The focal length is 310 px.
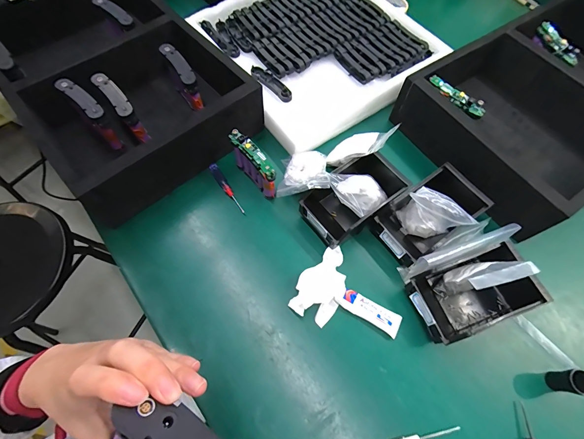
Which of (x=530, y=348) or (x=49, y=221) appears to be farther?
(x=49, y=221)

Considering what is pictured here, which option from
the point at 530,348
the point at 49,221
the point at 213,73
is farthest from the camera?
the point at 49,221

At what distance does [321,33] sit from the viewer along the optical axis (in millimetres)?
747

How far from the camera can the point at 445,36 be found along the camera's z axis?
1113 millimetres

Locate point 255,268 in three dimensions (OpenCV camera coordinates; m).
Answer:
(-0.065, 0.087, 0.547)

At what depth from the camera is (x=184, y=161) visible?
1.880 ft

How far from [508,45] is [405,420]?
2.479ft

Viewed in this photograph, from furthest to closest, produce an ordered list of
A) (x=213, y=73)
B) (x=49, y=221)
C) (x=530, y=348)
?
(x=49, y=221), (x=213, y=73), (x=530, y=348)

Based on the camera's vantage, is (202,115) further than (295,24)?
No

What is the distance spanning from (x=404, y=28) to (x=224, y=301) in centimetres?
77.4

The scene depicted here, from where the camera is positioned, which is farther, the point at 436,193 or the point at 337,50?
the point at 337,50

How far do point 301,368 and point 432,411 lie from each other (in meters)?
0.20

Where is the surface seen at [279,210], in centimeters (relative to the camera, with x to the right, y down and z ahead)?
(-2.4, -1.7, 60.3)

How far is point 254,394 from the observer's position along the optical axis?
0.45 m

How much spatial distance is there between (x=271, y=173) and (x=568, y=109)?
0.64 metres

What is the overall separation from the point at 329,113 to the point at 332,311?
47.2 cm

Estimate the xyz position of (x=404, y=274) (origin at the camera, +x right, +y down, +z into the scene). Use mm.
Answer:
(192, 94, 523)

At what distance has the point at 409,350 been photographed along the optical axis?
19.16 inches

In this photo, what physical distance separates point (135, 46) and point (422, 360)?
0.82m

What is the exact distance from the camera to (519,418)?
1.466ft

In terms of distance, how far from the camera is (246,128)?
0.63 meters

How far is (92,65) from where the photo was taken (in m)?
0.61

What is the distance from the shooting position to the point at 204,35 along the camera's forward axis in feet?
2.36
